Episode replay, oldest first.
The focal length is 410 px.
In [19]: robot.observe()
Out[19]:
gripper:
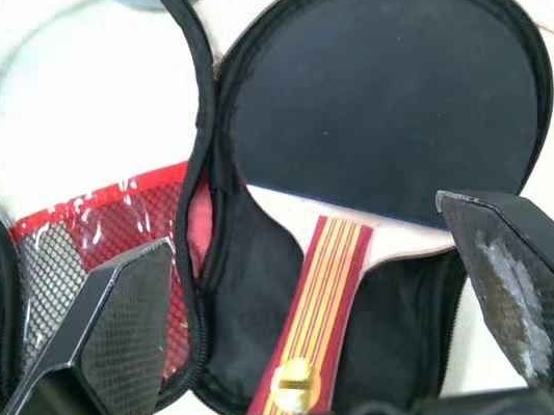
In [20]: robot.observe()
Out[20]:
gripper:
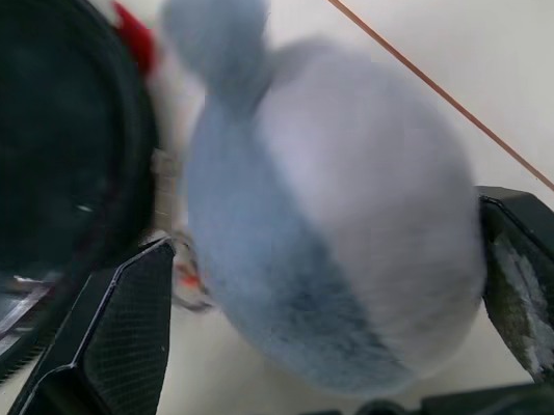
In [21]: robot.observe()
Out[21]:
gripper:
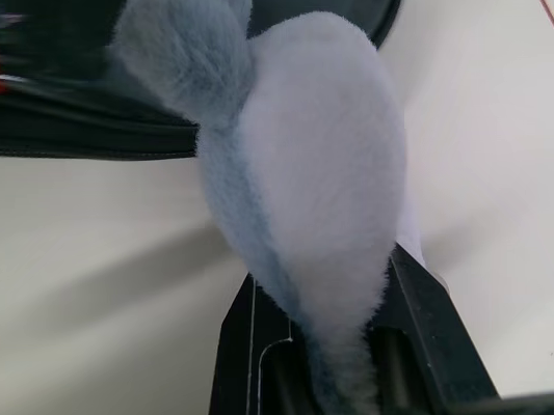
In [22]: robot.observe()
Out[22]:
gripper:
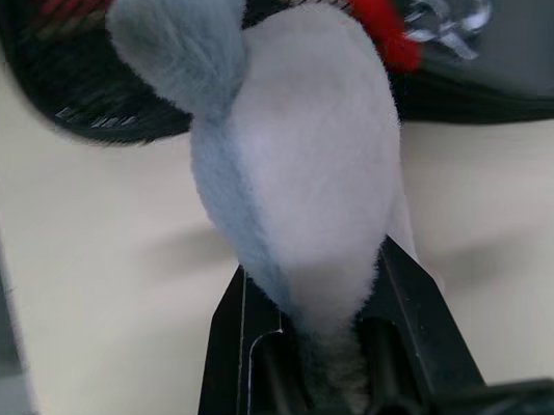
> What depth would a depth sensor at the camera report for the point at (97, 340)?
That's 0.136 m.
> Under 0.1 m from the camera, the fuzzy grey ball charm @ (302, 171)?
Yes.
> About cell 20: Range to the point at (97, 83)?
It's 0.142 m away.
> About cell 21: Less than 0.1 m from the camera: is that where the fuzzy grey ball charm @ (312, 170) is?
Yes.
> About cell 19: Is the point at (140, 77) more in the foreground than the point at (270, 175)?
No.
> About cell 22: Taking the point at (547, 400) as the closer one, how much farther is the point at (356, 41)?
Looks like 0.022 m.
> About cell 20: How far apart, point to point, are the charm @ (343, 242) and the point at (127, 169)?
approx 0.087 m
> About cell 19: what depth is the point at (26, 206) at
Looks like 0.223 m.
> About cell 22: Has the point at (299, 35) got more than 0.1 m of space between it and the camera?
No.
